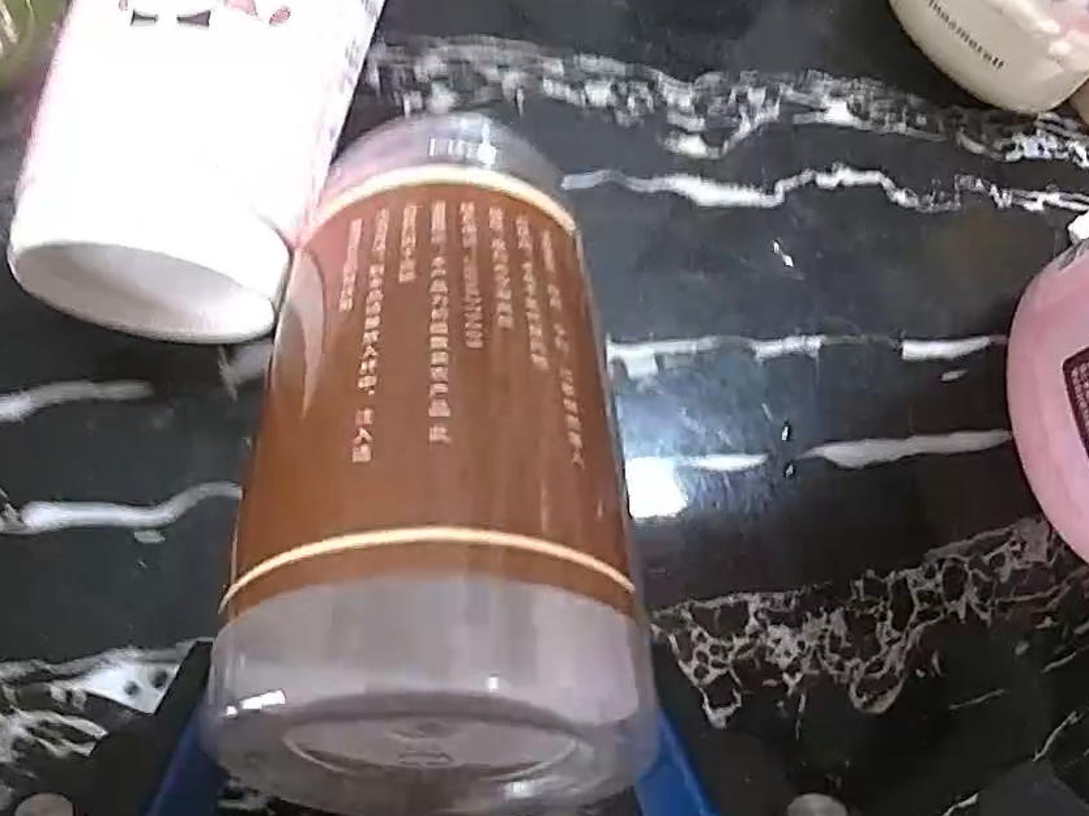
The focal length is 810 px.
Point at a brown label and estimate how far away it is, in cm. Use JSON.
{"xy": [436, 430], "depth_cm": 10.2}
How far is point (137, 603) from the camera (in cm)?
17.0
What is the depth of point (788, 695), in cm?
17.6
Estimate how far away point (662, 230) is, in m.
0.209
